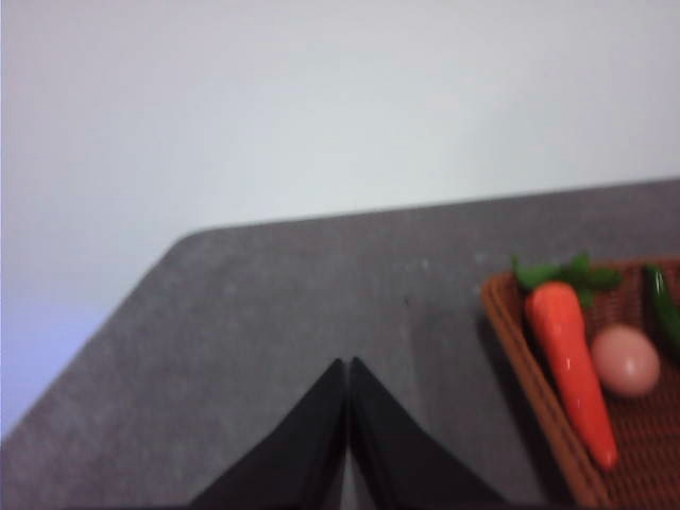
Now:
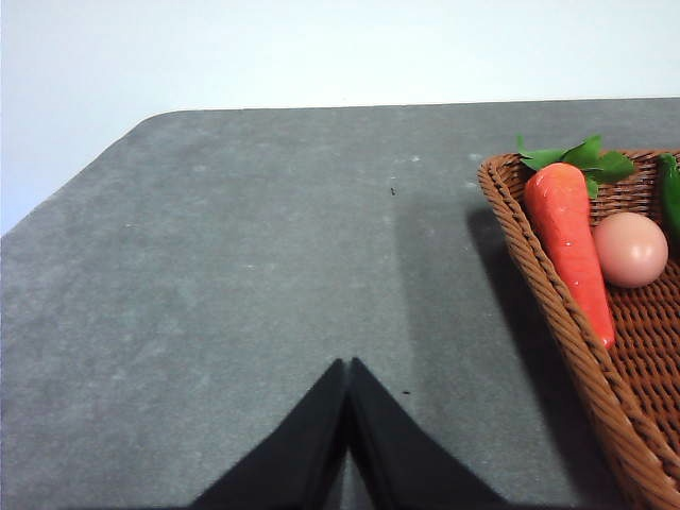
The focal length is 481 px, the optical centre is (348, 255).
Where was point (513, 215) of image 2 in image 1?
[514, 338]
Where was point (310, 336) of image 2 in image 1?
hidden
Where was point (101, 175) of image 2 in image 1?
[142, 303]
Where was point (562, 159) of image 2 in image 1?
[556, 278]
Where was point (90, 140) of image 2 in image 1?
[128, 261]
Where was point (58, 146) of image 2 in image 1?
[99, 268]
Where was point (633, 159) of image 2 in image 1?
[623, 271]
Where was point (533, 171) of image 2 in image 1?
[530, 289]
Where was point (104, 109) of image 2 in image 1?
[140, 234]
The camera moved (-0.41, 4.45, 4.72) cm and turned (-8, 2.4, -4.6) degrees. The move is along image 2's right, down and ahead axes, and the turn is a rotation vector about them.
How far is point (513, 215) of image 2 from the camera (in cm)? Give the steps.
Same point in image 1: (514, 338)
Lens distortion: small
Without the rotation = (514, 338) rotated by (8, -2.4, 4.6) degrees = (485, 281)
Parallax in y = 281 - 215 = 66 px
Pixels from centre = 281 - 255 = 26 px
Depth = (focal length * move down - pixels from centre * move ahead) / parallax = (481 * 4.45 - 26 * 4.72) / 66 = (2140.45 - 122.72) / 66 = 2017.73 / 66 = 30.6 cm
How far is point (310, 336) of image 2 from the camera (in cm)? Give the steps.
Same point in image 1: hidden, so can't triangulate
Depth by eye ~ 31.1 cm
